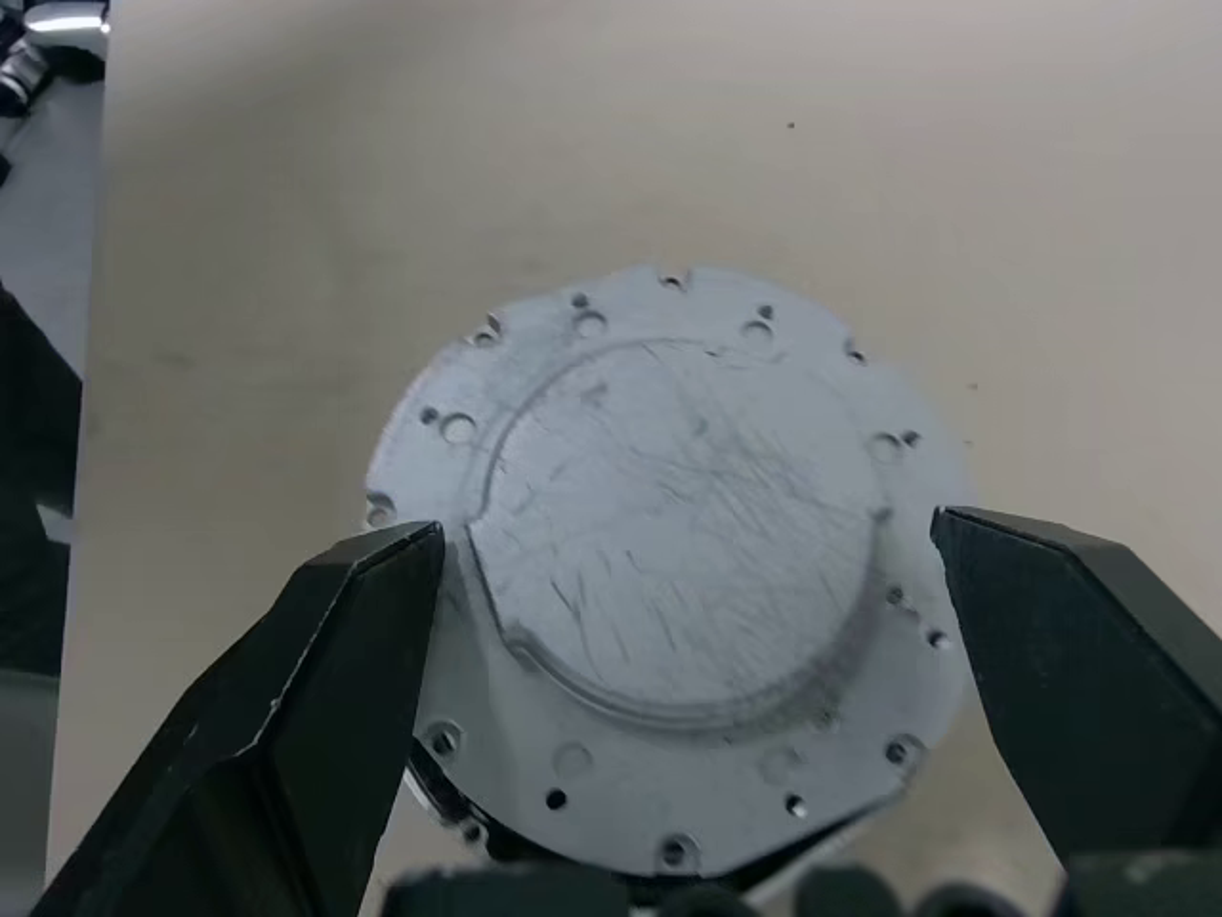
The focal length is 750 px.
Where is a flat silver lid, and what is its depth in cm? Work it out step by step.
Location: (669, 575)
Edges: (663, 880), (669, 271)
Span in the image = √((669 − 663)² + (880 − 271)²) = 609 px
Physical span ≈ 8.3 cm
Depth = focal length × physical span ÷ span in the image = 750 × 8.3 ÷ 609 = 10.2 cm
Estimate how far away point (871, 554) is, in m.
0.100
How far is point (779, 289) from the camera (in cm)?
11.6
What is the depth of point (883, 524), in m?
0.101
